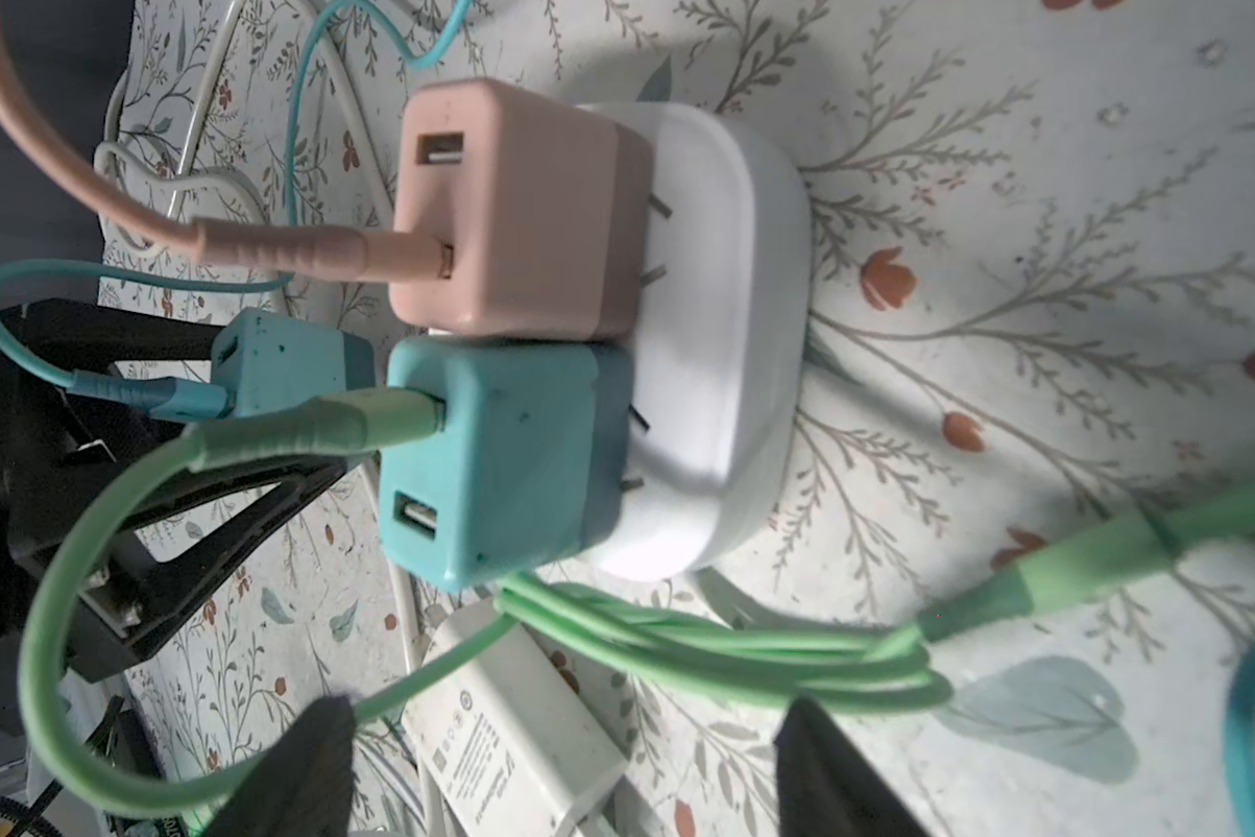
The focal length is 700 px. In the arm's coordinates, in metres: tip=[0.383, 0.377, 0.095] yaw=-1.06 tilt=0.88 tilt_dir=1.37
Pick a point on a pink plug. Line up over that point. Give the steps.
Pink plug: pixel (509, 213)
Going straight down, the gripper lands at: (810, 594)
Offset right in the picture ≈ -0.018 m
Offset up in the picture ≈ 0.071 m
Picture right, in the arm's axes = (cos(yaw), sin(yaw)) = (cos(-1.06), sin(-1.06)) = (0.489, -0.872)
Picture up, in the arm's axes = (-sin(yaw), cos(yaw)) = (0.872, 0.489)
Move = offset right · picture right + offset up · picture up = -0.018 · (0.489, -0.872) + 0.071 · (0.872, 0.489) = (0.053, 0.050) m
New position = tip + move = (0.383, 0.377) + (0.053, 0.050) = (0.436, 0.427) m
Distance to move = √(0.053² + 0.050²) = 0.073 m
Lined up to begin with (within 0.02 m)? 0.073 ≥ 0.02, so no
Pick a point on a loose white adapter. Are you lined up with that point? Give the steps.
Loose white adapter: pixel (520, 756)
Going straight down, the gripper lands at: (810, 594)
Offset right in the picture ≈ -0.068 m
Offset up in the picture ≈ -0.046 m
Picture right, in the arm's axes = (cos(yaw), sin(yaw)) = (cos(-1.06), sin(-1.06)) = (0.489, -0.872)
Picture up, in the arm's axes = (-sin(yaw), cos(yaw)) = (0.872, 0.489)
Move = offset right · picture right + offset up · picture up = -0.068 · (0.489, -0.872) + (-0.046) · (0.872, 0.489) = (-0.073, 0.037) m
New position = tip + move = (0.383, 0.377) + (-0.073, 0.037) = (0.310, 0.414) m
Distance to move = √((-0.073)² + 0.037²) = 0.082 m
Lined up (within 0.02 m)? 0.082 ≥ 0.02, so no
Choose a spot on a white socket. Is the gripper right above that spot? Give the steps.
White socket: pixel (726, 331)
Going straight down, the gripper lands at: (810, 594)
Offset right in the picture ≈ -0.002 m
Offset up in the picture ≈ 0.054 m
Picture right, in the arm's axes = (cos(yaw), sin(yaw)) = (cos(-1.06), sin(-1.06)) = (0.489, -0.872)
Picture up, in the arm's axes = (-sin(yaw), cos(yaw)) = (0.872, 0.489)
Move = offset right · picture right + offset up · picture up = -0.002 · (0.489, -0.872) + 0.054 · (0.872, 0.489) = (0.046, 0.028) m
New position = tip + move = (0.383, 0.377) + (0.046, 0.028) = (0.429, 0.405) m
Distance to move = √(0.046² + 0.028²) = 0.054 m
Lined up (within 0.02 m)? 0.054 ≥ 0.02, so no
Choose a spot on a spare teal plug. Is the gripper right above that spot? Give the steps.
Spare teal plug: pixel (293, 364)
Going straight down, the gripper lands at: (810, 594)
Offset right in the picture ≈ -0.146 m
Offset up in the picture ≈ 0.050 m
Picture right, in the arm's axes = (cos(yaw), sin(yaw)) = (cos(-1.06), sin(-1.06)) = (0.489, -0.872)
Picture up, in the arm's axes = (-sin(yaw), cos(yaw)) = (0.872, 0.489)
Move = offset right · picture right + offset up · picture up = -0.146 · (0.489, -0.872) + 0.050 · (0.872, 0.489) = (-0.028, 0.152) m
New position = tip + move = (0.383, 0.377) + (-0.028, 0.152) = (0.355, 0.529) m
Distance to move = √((-0.028)² + 0.152²) = 0.155 m
Lined up (within 0.02 m)? 0.155 ≥ 0.02, so no
